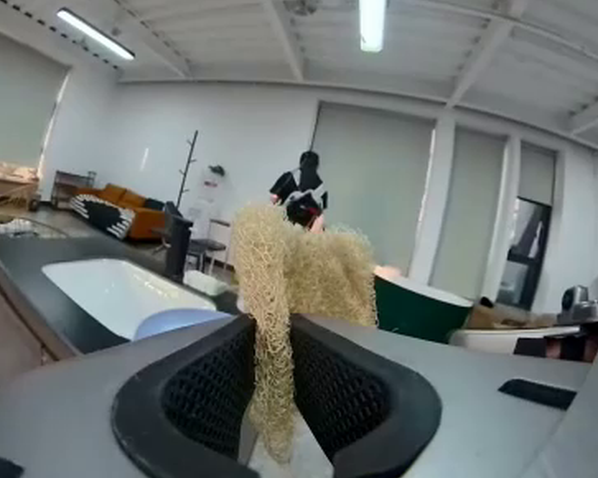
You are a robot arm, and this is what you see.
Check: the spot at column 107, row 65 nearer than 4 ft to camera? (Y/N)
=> N
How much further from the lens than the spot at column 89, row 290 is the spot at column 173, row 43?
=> about 6.5 ft
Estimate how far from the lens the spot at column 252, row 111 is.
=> about 10.4 ft
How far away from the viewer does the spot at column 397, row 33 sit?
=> about 6.1 ft
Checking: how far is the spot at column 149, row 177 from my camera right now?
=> about 11.3 ft
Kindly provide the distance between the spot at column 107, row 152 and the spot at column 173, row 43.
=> about 8.1 ft
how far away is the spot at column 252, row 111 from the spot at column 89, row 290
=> about 10.8 ft
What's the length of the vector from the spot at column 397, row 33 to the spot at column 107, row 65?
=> about 15.6 ft
